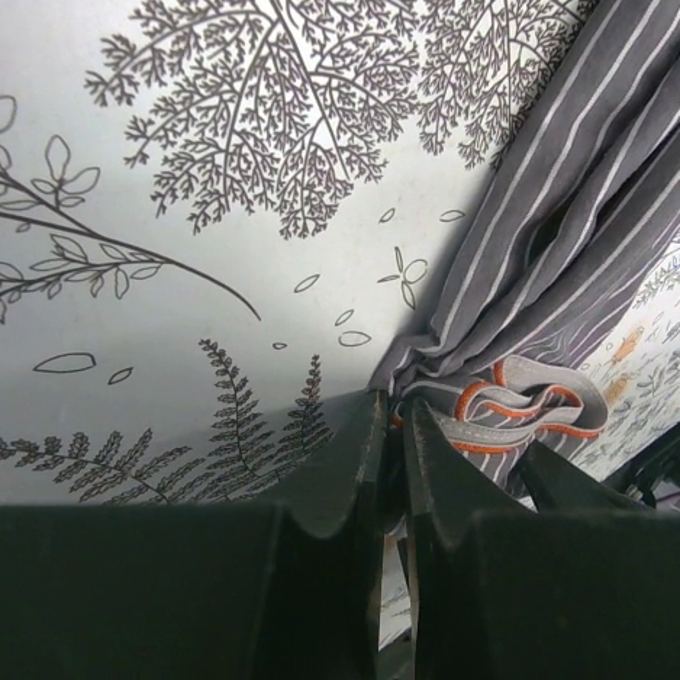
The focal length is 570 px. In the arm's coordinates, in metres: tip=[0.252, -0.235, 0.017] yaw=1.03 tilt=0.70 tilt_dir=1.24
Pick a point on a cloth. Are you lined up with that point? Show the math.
Cloth: at (673, 67)
Going straight down, the gripper lands at: (393, 405)
Offset right in the image ≈ 0.071 m
Offset up in the image ≈ 0.073 m
Image right, in the arm's axes = (cos(yaw), sin(yaw)) = (cos(1.03), sin(1.03)) = (0.515, 0.857)
Image up, in the arm's axes = (-sin(yaw), cos(yaw)) = (-0.857, 0.515)
Move = offset right × image right + offset up × image up = 0.071 × (0.515, 0.857) + 0.073 × (-0.857, 0.515) = (-0.026, 0.098) m
Target = tip + move = (0.252, -0.235) + (-0.026, 0.098) = (0.226, -0.137) m
Distance to move = √((-0.026)² + 0.098²) = 0.101 m
Lined up (within 0.02 m)? 0.101 ≥ 0.02, so no
